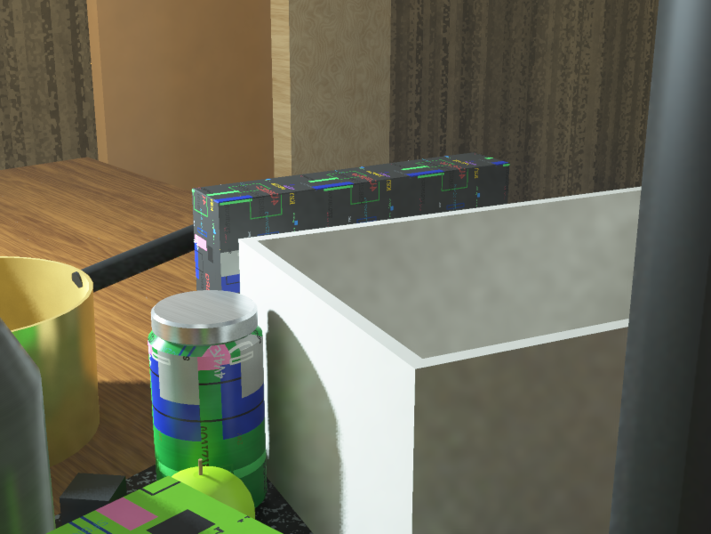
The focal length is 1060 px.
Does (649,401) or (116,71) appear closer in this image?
(649,401)

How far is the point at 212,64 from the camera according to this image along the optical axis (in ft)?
6.654

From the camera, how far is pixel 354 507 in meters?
0.636

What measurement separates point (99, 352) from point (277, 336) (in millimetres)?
347

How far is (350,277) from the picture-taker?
0.801 m

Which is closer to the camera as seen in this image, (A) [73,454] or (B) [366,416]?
(B) [366,416]

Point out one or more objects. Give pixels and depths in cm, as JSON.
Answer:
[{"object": "jar", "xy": [209, 386], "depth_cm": 67.8}]

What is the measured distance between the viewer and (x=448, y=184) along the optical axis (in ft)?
3.012

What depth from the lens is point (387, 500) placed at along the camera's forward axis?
59.2 centimetres

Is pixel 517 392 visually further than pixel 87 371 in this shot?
No

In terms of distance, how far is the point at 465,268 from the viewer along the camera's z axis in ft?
2.774

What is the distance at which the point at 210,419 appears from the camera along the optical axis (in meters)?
0.686

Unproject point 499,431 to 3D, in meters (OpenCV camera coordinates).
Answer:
(0.079, 0.089, 0.577)

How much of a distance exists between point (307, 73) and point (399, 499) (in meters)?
1.406

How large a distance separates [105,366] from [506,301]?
373 millimetres

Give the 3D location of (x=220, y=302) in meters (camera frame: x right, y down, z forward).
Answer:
(-0.090, 0.023, 0.710)

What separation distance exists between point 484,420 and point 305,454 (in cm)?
17.0

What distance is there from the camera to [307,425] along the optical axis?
687mm
